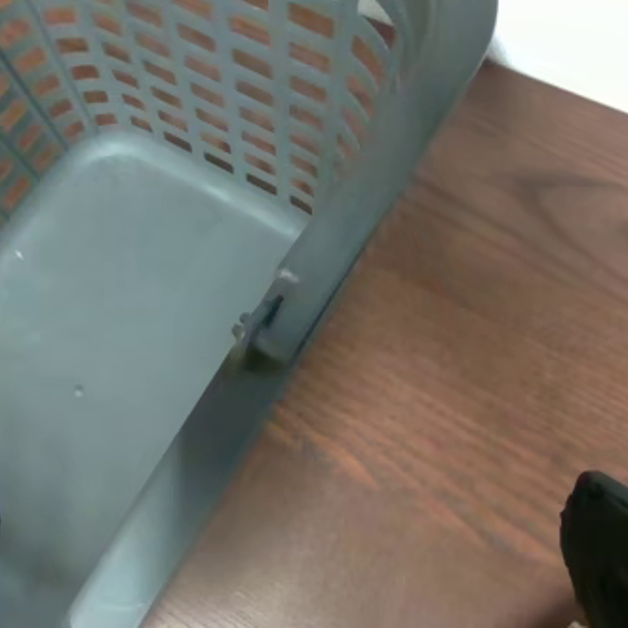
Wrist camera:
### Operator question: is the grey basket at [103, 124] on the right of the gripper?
No.

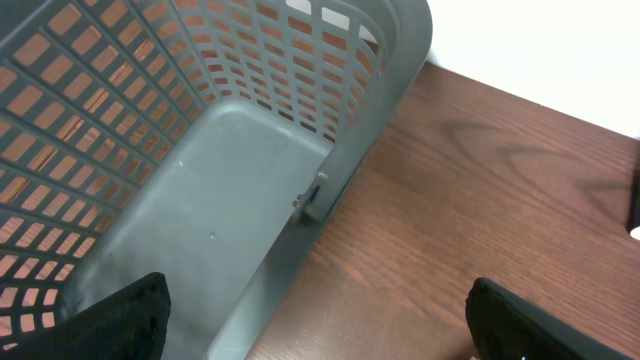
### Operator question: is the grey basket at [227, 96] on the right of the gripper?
No.

